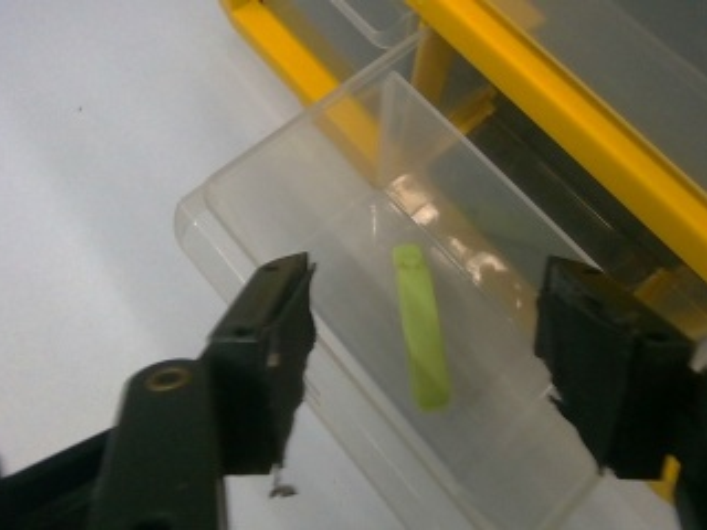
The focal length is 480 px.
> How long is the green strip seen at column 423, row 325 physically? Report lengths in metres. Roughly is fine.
Approximately 0.07 m
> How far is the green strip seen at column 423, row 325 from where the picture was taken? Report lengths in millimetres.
Approximately 187 mm
